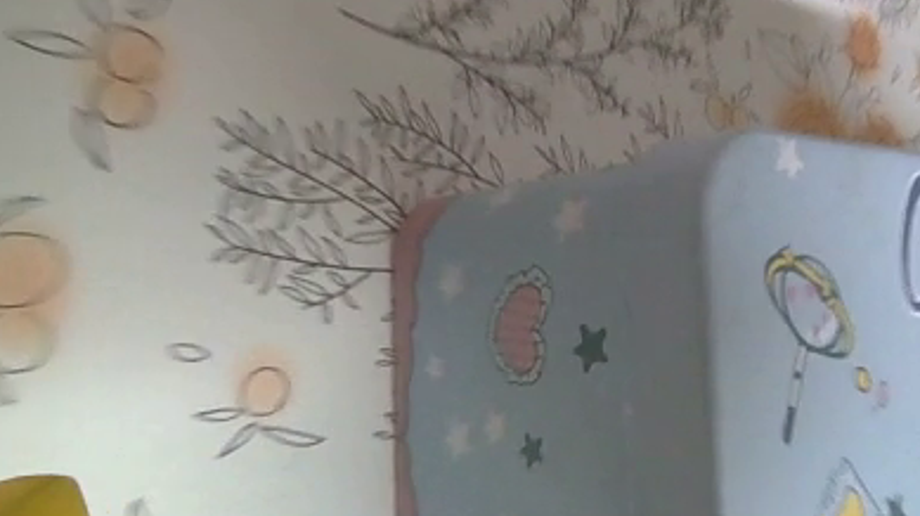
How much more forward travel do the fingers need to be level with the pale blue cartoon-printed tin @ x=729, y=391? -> 22 mm or so.
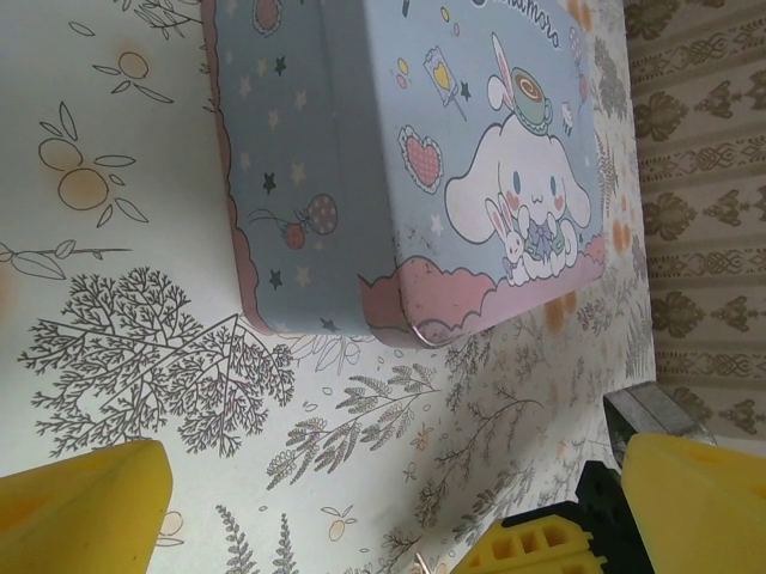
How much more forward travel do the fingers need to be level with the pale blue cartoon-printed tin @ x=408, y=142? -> 53 mm or so.
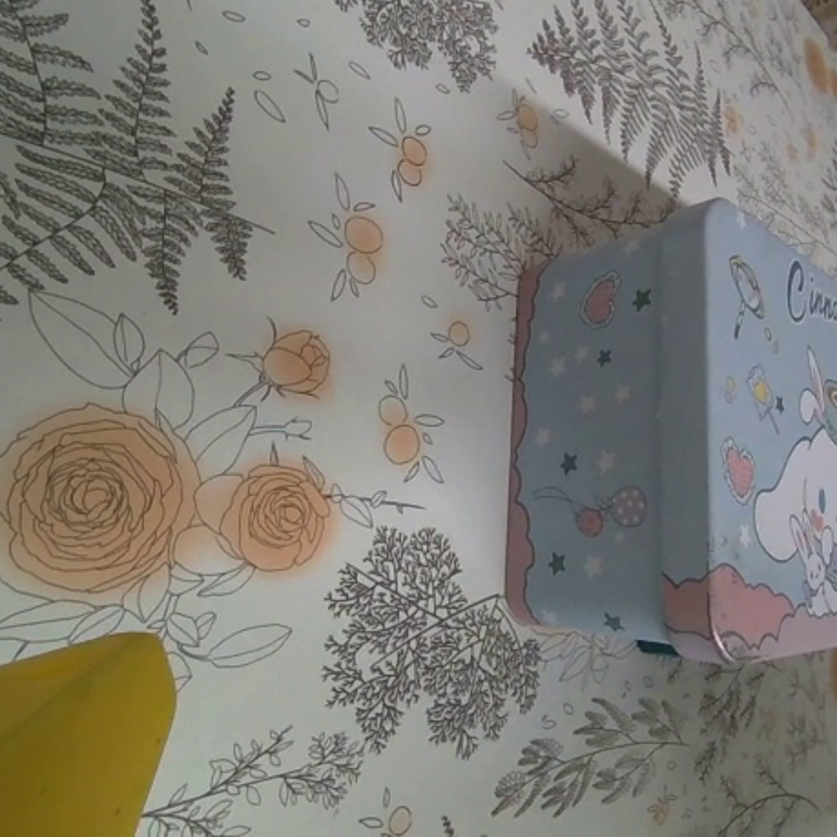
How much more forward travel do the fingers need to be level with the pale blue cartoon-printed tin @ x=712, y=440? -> 92 mm or so.
